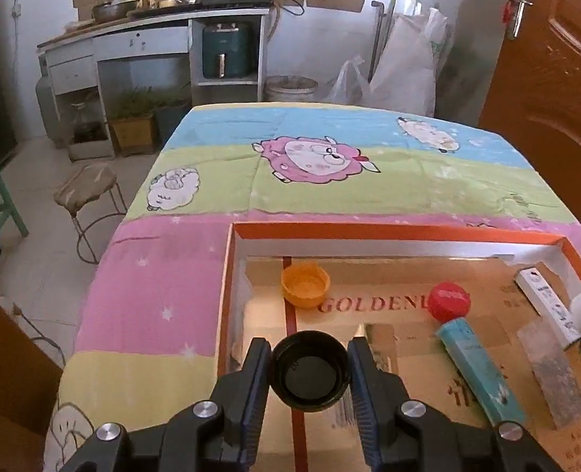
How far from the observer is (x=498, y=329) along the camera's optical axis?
0.618 ft

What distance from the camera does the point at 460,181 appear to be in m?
0.34

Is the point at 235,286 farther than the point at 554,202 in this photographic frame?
No

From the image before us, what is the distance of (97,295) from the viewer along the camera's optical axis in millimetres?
199

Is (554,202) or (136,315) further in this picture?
(554,202)

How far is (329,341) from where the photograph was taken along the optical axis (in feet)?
0.38

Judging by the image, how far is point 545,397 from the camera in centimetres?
14.6

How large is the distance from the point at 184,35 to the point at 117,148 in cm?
73.7

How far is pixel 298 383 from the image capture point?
11.1cm

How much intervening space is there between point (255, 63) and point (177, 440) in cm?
166.3

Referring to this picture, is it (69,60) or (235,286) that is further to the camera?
(69,60)

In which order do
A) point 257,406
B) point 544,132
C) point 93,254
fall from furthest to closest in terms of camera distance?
point 93,254, point 544,132, point 257,406

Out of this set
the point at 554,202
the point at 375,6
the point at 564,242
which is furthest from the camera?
the point at 375,6

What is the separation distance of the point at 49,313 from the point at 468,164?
124.4 centimetres

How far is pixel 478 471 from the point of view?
0.06 metres

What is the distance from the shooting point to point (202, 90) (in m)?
1.49

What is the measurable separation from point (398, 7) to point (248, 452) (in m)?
2.13

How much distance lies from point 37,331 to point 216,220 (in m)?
1.03

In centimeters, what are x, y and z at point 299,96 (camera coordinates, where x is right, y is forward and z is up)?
(3.9, 155.5, 71.2)

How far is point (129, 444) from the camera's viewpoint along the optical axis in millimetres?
64

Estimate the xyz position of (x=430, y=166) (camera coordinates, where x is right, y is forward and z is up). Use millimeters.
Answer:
(164, 354, 85)

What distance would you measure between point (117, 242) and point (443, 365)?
0.832 feet

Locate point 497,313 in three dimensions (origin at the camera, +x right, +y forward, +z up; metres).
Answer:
(0.152, 0.200, -0.055)
